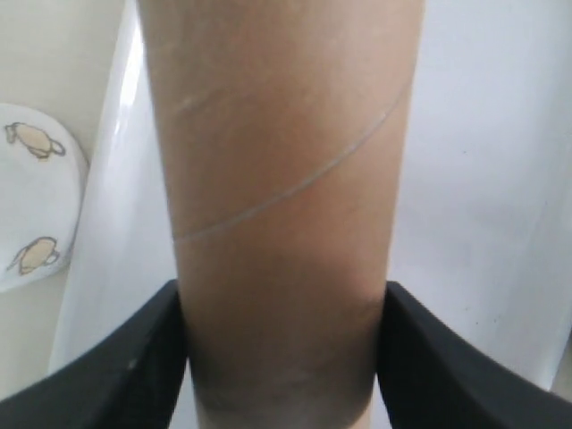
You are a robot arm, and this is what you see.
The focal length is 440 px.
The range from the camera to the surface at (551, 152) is 16.1 centimeters.
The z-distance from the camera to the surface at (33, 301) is 21.8 centimeters.
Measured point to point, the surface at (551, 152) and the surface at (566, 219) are 2.5 centimeters apart.
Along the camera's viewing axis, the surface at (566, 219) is 15.8 centimeters out.
